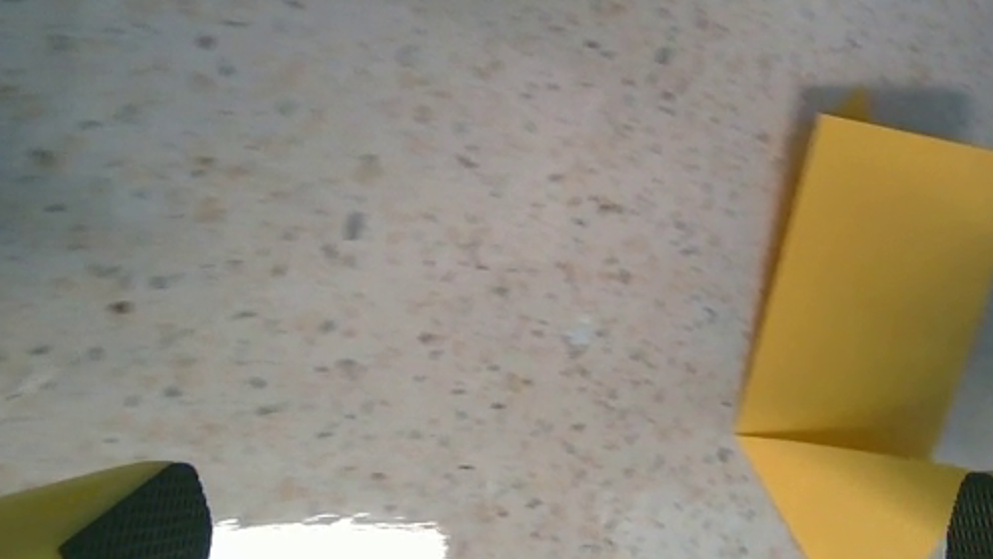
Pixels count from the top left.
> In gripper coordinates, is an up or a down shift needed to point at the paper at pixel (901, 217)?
down
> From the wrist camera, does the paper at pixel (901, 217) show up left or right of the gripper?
right
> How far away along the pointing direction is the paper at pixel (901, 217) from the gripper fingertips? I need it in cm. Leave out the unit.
14.4
